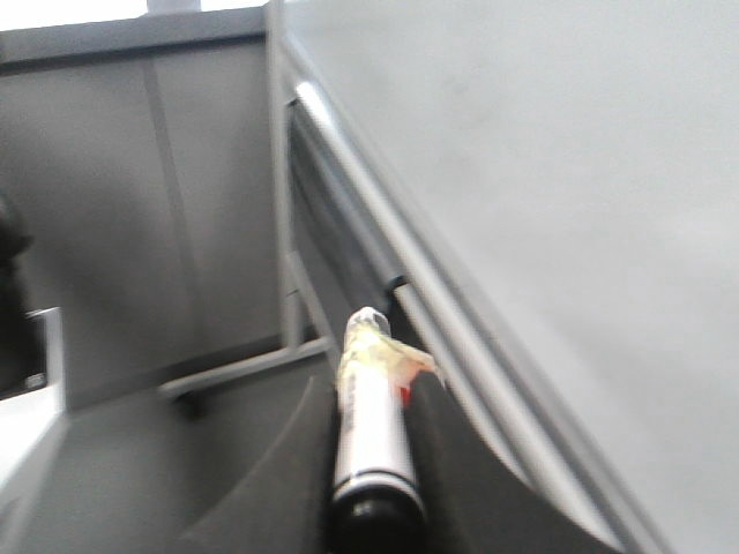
Tell me how far into the scene the white marker at (372, 433) sits, measured from the camera. Measure in inches.

3.6 inches, roughly.

Tell me how far into the scene the board at (554, 162) sits, measured from the camera. Measure in inches.

12.1 inches, roughly.

Tell me how far into the scene the spot at pixel (186, 289) sits, measured from the camera. Measure in inches.

44.9 inches, roughly.

Tell me how far into the scene the spot at pixel (254, 60) sits, measured from the camera. Measure in inches.

35.0 inches, roughly.

Tell me how far into the scene the spot at pixel (8, 51) sits, measured from the camera. Measure in inches.

29.2 inches, roughly.

Tell me how far into the scene the spot at pixel (44, 330) sits, measured from the camera. Measure in inches.

18.4 inches, roughly.

How far is the spot at pixel (453, 122) from where the picture was taken (inches)?

The camera is 15.8 inches from the spot at pixel (453, 122).

